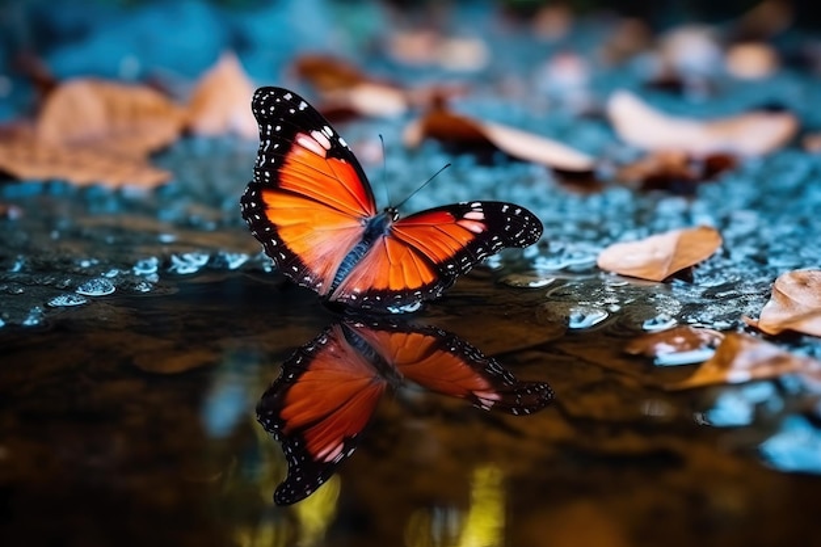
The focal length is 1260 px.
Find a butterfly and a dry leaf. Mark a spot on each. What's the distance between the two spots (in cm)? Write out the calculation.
Butterfly: at (350, 223), depth ≈ 31.1 cm
Dry leaf: at (496, 139), depth ≈ 44.1 cm
Gap in the image plane ≈ 5.7 cm
Depth gap = 44.1 - 31.1 = 13.0 cm
Total distance = sqrt(gap in the image plane^2 + depth gap^2) = sqrt(5.7^2 + 13.0^2) = 14.2 cm
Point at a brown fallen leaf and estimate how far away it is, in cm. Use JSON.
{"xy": [699, 131], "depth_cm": 48.1}
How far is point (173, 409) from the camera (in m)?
0.240
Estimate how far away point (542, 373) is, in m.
0.256
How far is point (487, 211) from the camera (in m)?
0.290
